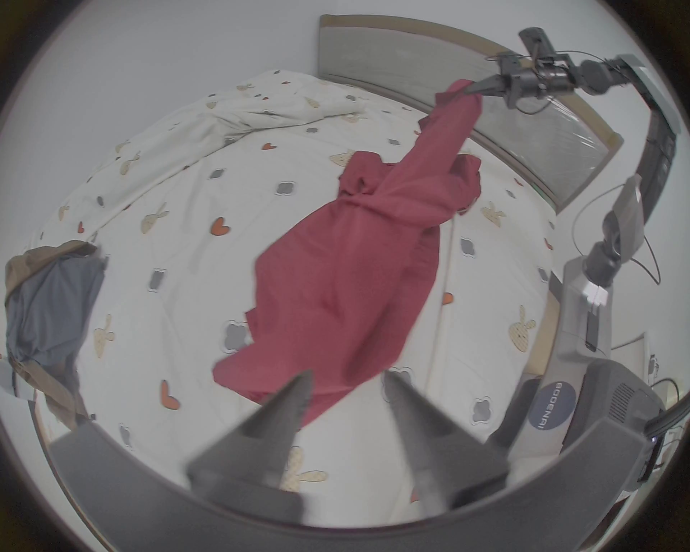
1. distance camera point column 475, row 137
around 54.3 cm
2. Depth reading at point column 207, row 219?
around 28.9 cm
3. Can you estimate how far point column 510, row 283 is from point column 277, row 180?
around 50.2 cm
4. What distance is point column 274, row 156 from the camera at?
around 37.7 cm
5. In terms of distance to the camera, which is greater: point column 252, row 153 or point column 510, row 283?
point column 252, row 153
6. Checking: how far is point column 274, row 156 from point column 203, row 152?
around 22.1 cm
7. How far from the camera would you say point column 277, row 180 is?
around 33.9 cm
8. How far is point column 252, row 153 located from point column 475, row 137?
around 81.2 cm
